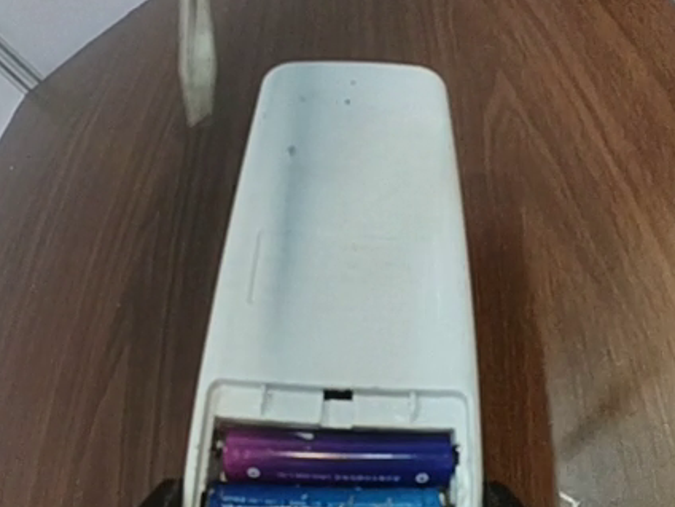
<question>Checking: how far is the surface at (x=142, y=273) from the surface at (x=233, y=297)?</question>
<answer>16.8 cm</answer>
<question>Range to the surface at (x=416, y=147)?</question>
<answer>12.9 cm</answer>
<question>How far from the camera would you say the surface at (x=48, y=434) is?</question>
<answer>23.2 cm</answer>
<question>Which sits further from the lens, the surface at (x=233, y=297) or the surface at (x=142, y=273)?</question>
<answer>the surface at (x=142, y=273)</answer>
